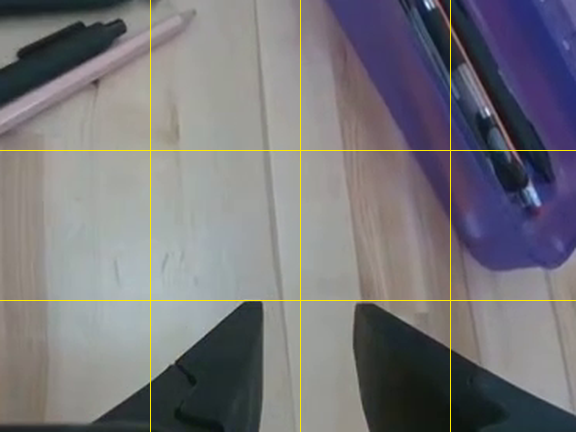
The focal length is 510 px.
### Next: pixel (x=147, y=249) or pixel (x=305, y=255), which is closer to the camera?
pixel (x=147, y=249)

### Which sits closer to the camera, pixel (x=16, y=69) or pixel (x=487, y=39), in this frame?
pixel (x=16, y=69)

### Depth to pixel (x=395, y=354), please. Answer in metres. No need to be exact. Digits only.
0.08

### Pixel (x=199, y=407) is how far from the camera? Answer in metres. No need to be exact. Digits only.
0.06

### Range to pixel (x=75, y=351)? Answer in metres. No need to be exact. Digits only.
0.17

